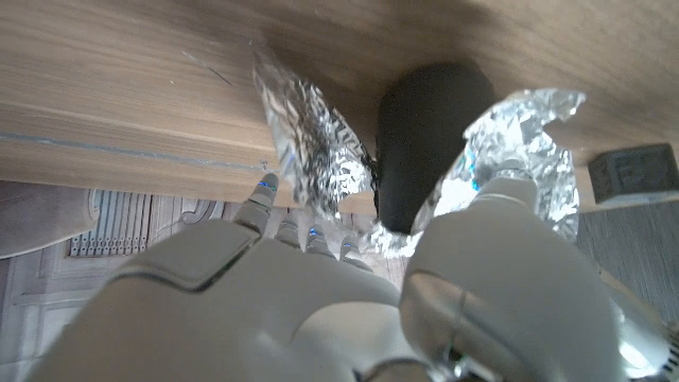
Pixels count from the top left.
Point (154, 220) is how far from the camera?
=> roughly 0.538m
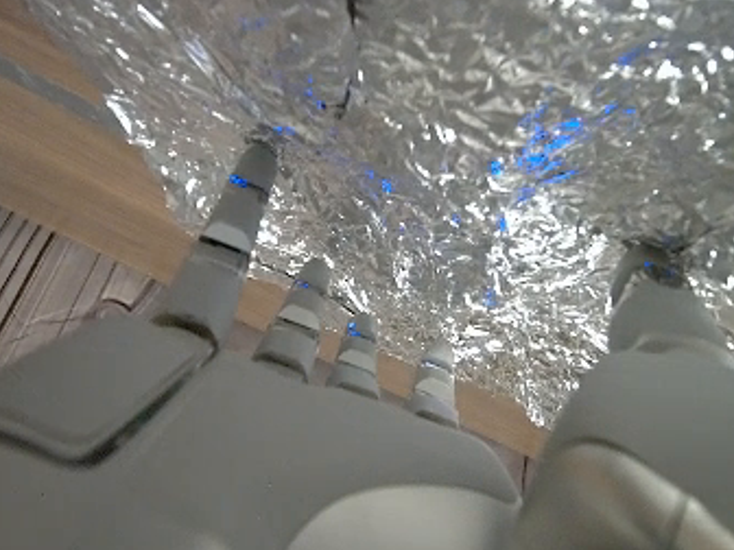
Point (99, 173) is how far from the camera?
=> roughly 0.266m
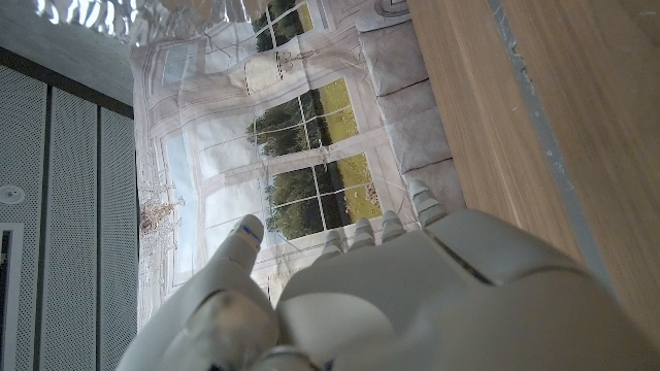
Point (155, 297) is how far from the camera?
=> roughly 0.598m
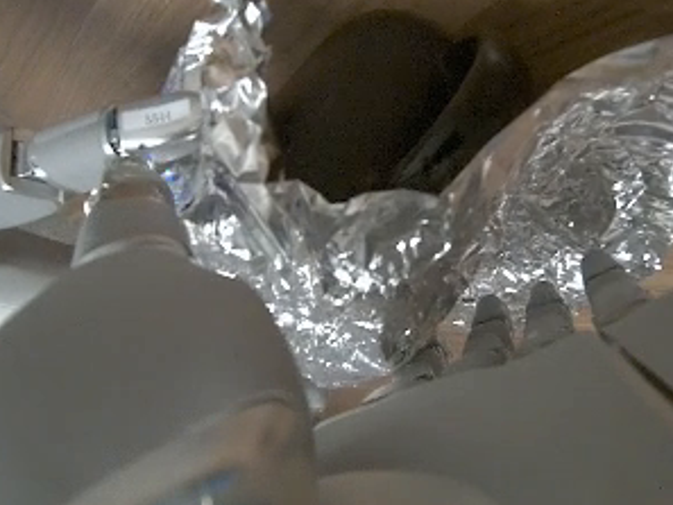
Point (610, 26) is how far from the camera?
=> roughly 0.154m
